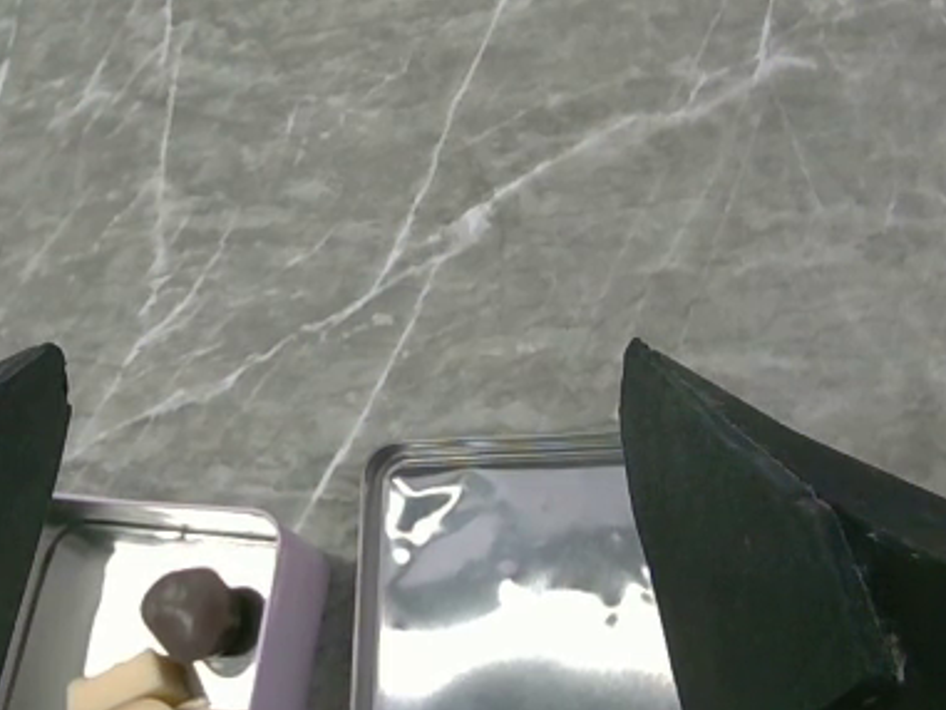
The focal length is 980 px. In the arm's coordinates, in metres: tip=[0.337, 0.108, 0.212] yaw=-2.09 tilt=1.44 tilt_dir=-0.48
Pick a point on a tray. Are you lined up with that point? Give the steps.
Tray: at (515, 701)
Going straight down, the gripper lands at: (545, 627)
Error right in the picture ≈ -0.012 m
Error up in the picture ≈ -0.022 m
Picture right, in the arm's axes = (cos(yaw), sin(yaw)) = (cos(-2.09), sin(-2.09)) = (-0.496, -0.868)
Picture up, in the arm's axes = (-sin(yaw), cos(yaw)) = (0.868, -0.496)
Move = error right × picture right + error up × picture up = -0.012 × (-0.496, -0.868) + (-0.022) × (0.868, -0.496) = (-0.013, 0.021) m
Target = tip + move = (0.337, 0.108) + (-0.013, 0.021) = (0.324, 0.129) m
Length of the move = √((-0.013)² + 0.021²) = 0.025 m
Lined up (within 0.02 m)? 0.025 ≥ 0.02, so no
